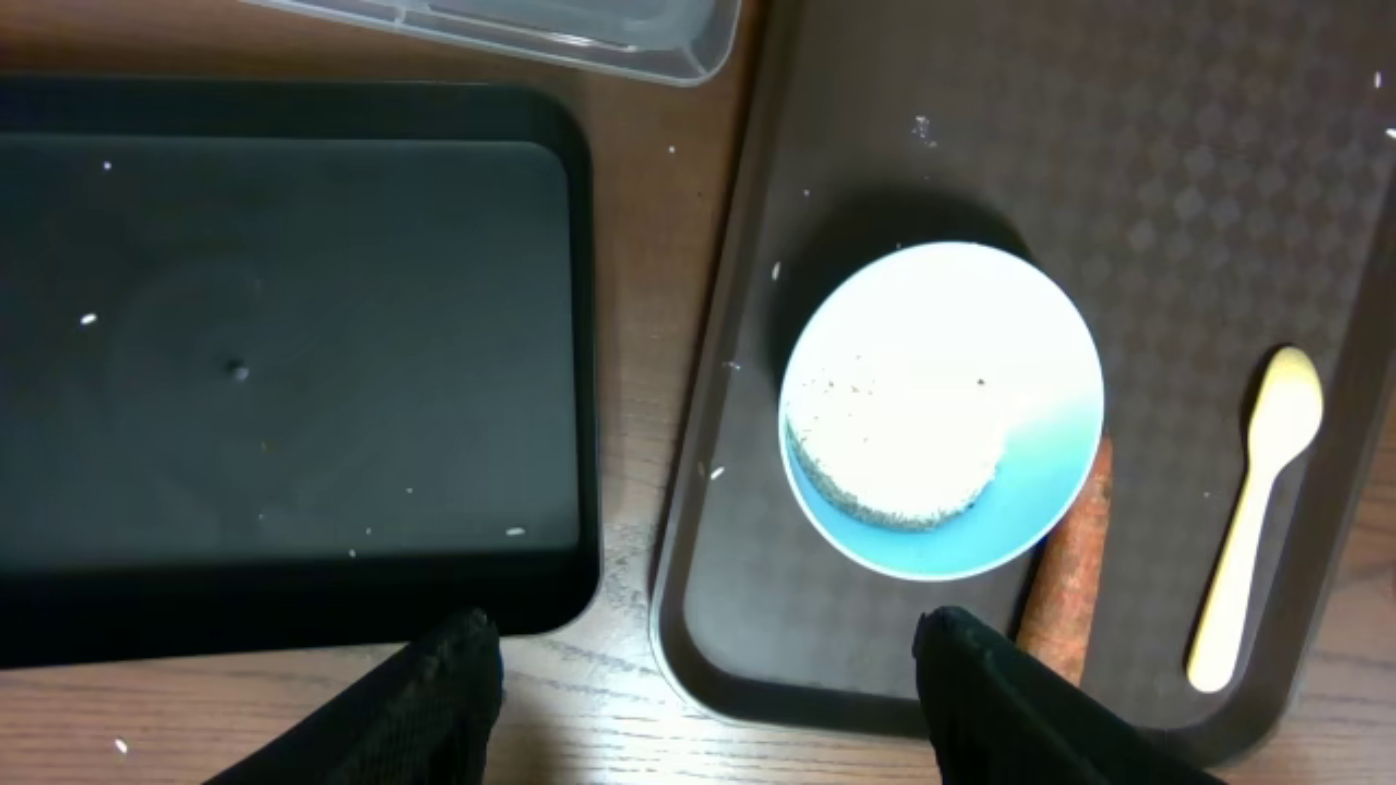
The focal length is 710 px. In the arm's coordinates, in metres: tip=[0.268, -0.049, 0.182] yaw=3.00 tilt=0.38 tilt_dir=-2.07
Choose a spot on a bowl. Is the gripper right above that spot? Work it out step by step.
Bowl: at (947, 312)
Where the gripper would land: (633, 427)
Offset right in the image ≈ 0.121 m
Offset up in the image ≈ 0.048 m
Image right, in the arm's axes = (cos(yaw), sin(yaw)) = (cos(3.00), sin(3.00)) = (-0.990, 0.141)
Image up, in the arm's axes = (-sin(yaw), cos(yaw)) = (-0.141, -0.990)
Move = offset right × image right + offset up × image up = 0.121 × (-0.990, 0.141) + 0.048 × (-0.141, -0.990) = (-0.127, -0.030) m
Goal = tip + move = (0.268, -0.049) + (-0.127, -0.030) = (0.141, -0.079) m
Length of the move = √((-0.127)² + (-0.030)²) = 0.130 m
Lined up (within 0.02 m)? 0.130 ≥ 0.02, so no
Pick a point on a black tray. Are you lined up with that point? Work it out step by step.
Black tray: at (313, 232)
Where the gripper would land: (633, 427)
Offset right in the image ≈ -0.119 m
Offset up in the image ≈ 0.074 m
Image right, in the arm's axes = (cos(yaw), sin(yaw)) = (cos(3.00), sin(3.00)) = (-0.990, 0.141)
Image up, in the arm's axes = (-sin(yaw), cos(yaw)) = (-0.141, -0.990)
Move = offset right × image right + offset up × image up = -0.119 × (-0.990, 0.141) + 0.074 × (-0.141, -0.990) = (0.107, -0.090) m
Goal = tip + move = (0.268, -0.049) + (0.107, -0.090) = (0.375, -0.139) m
Length of the move = √(0.107² + (-0.090)²) = 0.140 m
Lined up (within 0.02 m)? 0.140 ≥ 0.02, so no
